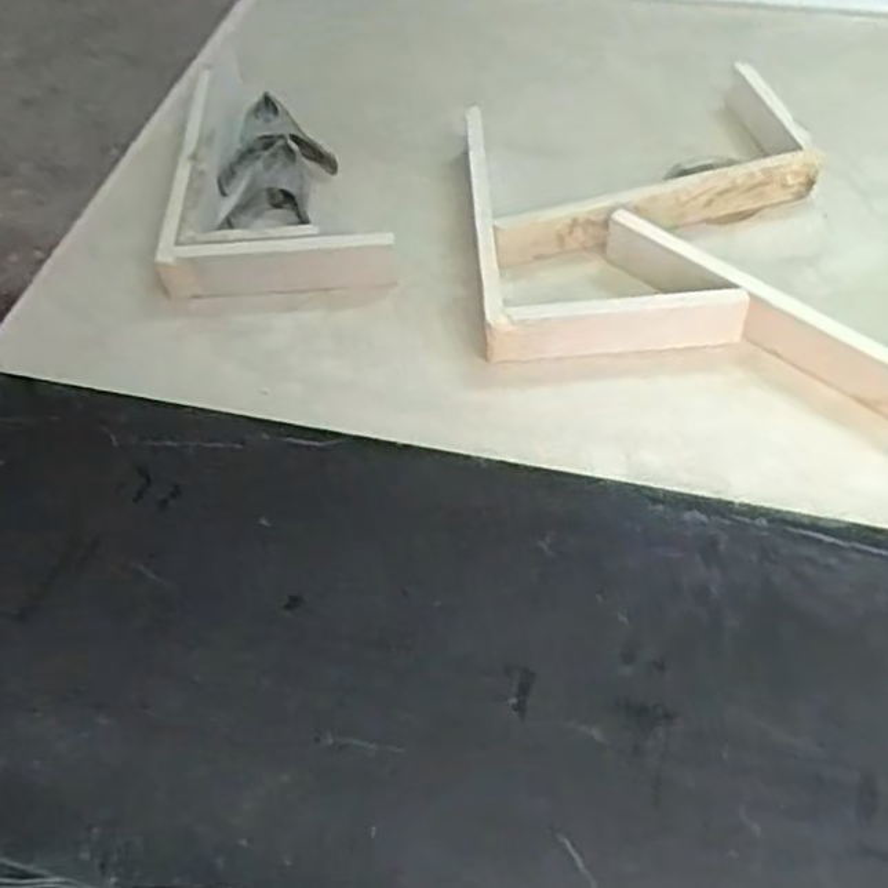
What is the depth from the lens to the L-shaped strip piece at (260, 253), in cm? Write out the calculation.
Edges: (154, 256), (395, 256)
Physical span parallel to the image plane ≈ 24.6 cm
Span in pixels = 395 - 154 = 241 px
Focal length ≈ 930 px
Depth = focal length × physical span / span in pixels = 930 × 24.6 / 241 = 94.9 cm
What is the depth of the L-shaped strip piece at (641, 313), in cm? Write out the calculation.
Edges: (481, 295), (748, 295)
Physical span parallel to the image plane ≈ 24.4 cm
Span in pixels = 748 - 481 = 267 px
Depth = focal length × physical span / span in pixels = 930 × 24.4 / 267 = 85.0 cm
